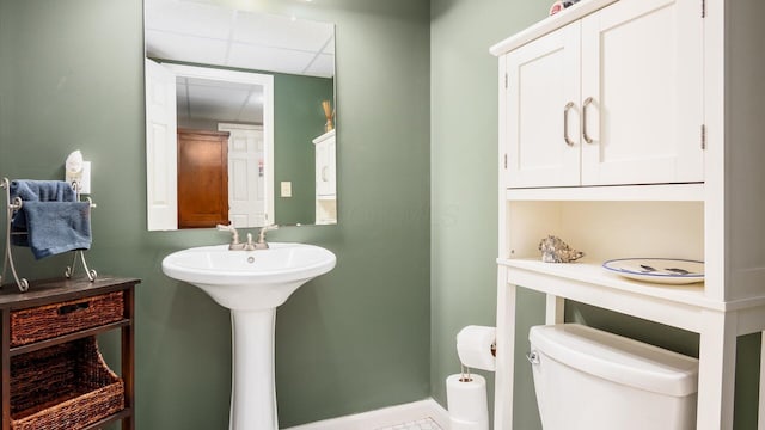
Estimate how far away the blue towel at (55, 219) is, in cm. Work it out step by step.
Opposite edges: (10, 223), (90, 223)
Physical size ≈ 26.4 cm
Apparent size = 90 − 10 = 80 px
Focal length ≈ 460 px
Depth = focal length × physical size ÷ apparent size = 460 × 26.4 ÷ 80 = 151.8 cm
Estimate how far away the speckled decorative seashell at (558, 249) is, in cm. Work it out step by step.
Opposite edges: (539, 250), (583, 252)
Physical size ≈ 14.4 cm
Apparent size = √((583 − 539)² + (252 − 250)²) = 44 px
Depth = focal length × physical size ÷ apparent size = 460 × 14.4 ÷ 44 = 150.5 cm
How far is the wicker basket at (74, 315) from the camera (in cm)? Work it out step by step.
Opposite edges: (9, 330), (124, 305)
Physical size ≈ 37.6 cm
Apparent size = √((124 − 9)² + (330 − 305)²) = 118 px
Depth = focal length × physical size ÷ apparent size = 460 × 37.6 ÷ 118 = 146.6 cm
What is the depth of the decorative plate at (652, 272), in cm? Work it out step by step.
Opposite edges: (601, 266), (704, 270)
Physical size ≈ 26.7 cm
Apparent size = √((704 − 601)² + (270 − 266)²) = 103 px
Depth = focal length × physical size ÷ apparent size = 460 × 26.7 ÷ 103 = 119.2 cm
